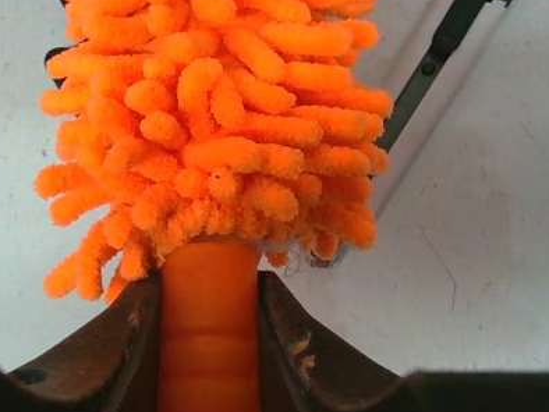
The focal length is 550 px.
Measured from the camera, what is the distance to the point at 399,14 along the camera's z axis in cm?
25.9

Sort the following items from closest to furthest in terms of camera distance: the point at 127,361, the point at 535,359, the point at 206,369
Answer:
the point at 127,361, the point at 206,369, the point at 535,359

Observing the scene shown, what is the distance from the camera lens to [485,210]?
0.244m

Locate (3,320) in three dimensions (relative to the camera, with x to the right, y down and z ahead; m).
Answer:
(-0.138, 0.059, 0.267)

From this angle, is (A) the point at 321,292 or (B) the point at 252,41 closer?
(B) the point at 252,41

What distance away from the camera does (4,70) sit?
283 millimetres

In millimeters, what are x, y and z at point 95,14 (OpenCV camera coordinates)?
(-43, -46, 130)

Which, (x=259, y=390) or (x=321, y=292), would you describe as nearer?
(x=259, y=390)

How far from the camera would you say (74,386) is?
6.6 centimetres

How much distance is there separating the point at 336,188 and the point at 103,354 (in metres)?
0.072

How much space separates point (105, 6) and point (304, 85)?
52 mm

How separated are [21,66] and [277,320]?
242mm

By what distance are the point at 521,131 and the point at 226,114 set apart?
16.8 centimetres

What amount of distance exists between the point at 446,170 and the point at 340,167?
0.131 metres

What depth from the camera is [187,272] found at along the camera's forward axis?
0.408 ft

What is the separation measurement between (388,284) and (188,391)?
0.479 ft

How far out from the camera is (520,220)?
0.242 metres

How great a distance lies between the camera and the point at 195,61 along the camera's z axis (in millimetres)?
126

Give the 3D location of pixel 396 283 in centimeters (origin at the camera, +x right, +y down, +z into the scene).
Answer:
(5.2, 3.4, 24.5)

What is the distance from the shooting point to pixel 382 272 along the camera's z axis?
247 millimetres

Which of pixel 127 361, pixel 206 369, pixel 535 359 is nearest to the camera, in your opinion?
pixel 127 361

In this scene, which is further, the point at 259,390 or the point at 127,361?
the point at 259,390

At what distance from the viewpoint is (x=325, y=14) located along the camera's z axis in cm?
13.9
